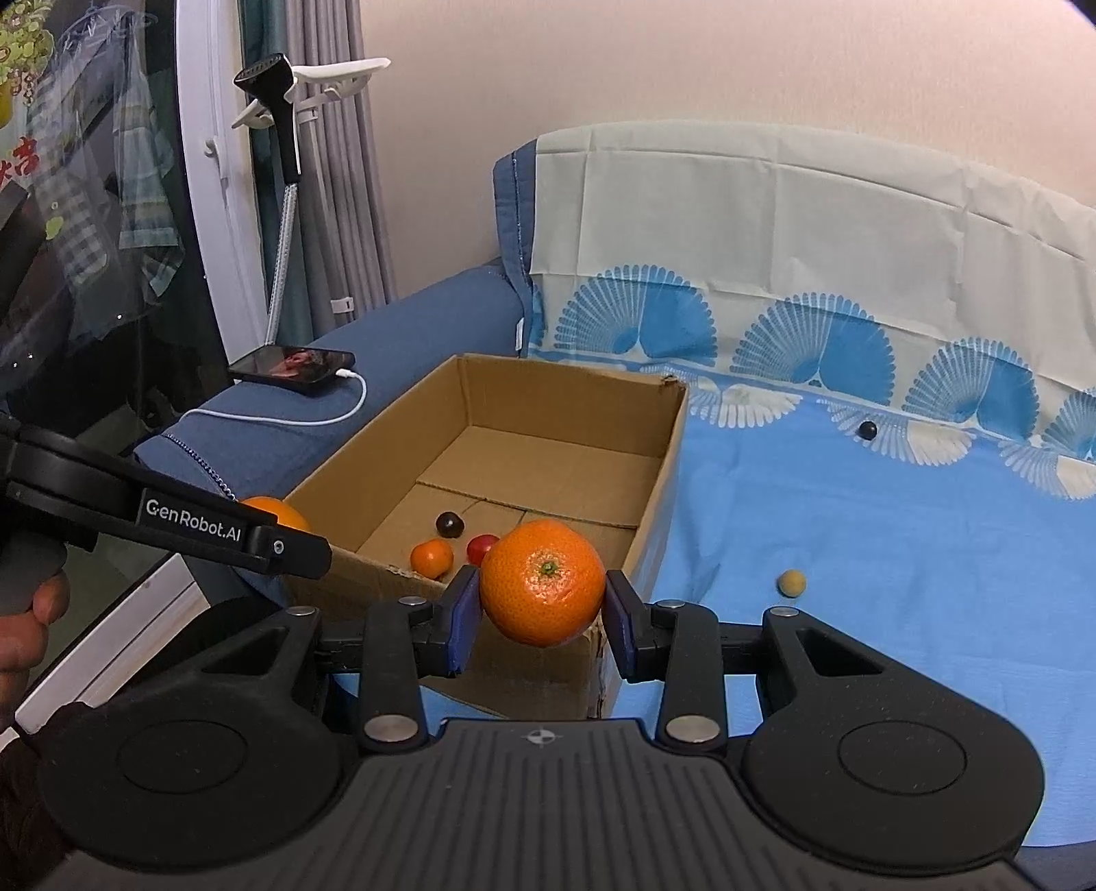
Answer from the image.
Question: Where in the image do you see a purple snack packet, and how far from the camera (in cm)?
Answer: Can't see any purple snack packet.

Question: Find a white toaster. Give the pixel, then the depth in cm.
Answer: No white toaster visible.

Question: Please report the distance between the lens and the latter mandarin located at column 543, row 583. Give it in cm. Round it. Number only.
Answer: 13

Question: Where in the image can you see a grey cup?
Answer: No grey cup in view.

